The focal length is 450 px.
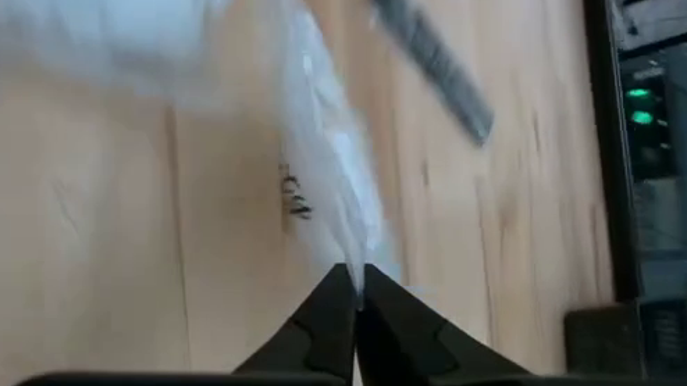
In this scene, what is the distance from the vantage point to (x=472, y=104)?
303 millimetres

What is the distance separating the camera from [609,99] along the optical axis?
1.541ft

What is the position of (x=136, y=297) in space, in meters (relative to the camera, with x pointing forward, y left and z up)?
(0.140, 0.066, -0.034)

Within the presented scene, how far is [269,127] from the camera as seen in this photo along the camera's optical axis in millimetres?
184

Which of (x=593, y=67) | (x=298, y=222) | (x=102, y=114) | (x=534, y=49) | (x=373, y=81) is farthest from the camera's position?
(x=593, y=67)

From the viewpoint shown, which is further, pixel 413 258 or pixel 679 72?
pixel 679 72

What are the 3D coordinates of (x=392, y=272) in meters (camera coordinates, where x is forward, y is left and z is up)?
(0.228, -0.024, -0.040)

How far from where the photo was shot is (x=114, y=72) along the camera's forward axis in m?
0.14

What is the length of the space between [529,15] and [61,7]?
36.2cm

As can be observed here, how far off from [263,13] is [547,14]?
31.7 cm

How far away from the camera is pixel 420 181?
0.25m

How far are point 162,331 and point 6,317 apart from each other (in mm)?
45

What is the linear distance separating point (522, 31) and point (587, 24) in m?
0.16

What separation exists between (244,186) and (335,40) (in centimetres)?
9.1

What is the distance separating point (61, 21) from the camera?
0.407 ft

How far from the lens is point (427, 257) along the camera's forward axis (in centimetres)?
25.1

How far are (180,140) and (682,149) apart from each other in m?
3.32

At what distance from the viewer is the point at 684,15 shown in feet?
9.73

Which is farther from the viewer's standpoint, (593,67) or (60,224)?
(593,67)

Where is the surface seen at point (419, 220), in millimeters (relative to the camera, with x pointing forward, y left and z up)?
(249, -41, -15)

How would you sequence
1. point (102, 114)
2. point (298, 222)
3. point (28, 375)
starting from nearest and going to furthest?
point (28, 375) → point (102, 114) → point (298, 222)

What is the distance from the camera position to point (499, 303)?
300 millimetres

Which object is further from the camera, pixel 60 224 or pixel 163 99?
pixel 163 99
